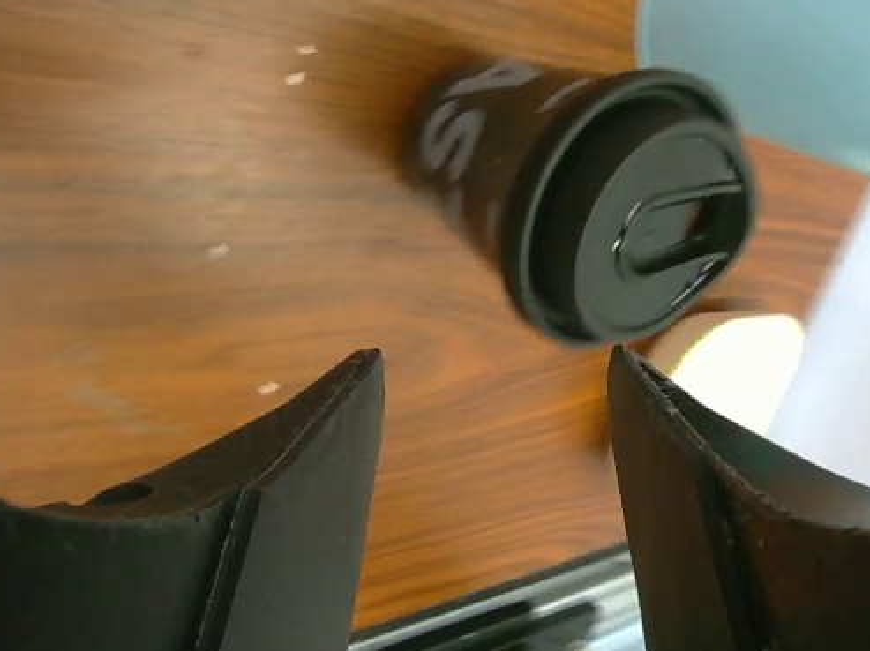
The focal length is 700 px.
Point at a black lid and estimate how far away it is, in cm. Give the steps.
Position in the image: (646, 207)
Endpoints: (544, 308), (728, 124)
Size in pixels = √((728 - 544)² + (308 - 124)²) = 260 px
Actual size ≈ 7.4 cm
Distance from the camera = focal length · actual size / size in pixels = 700 · 7.4 / 260 = 19.9 cm
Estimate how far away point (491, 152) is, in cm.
20.4
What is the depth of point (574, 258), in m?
0.186
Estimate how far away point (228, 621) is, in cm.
6.4
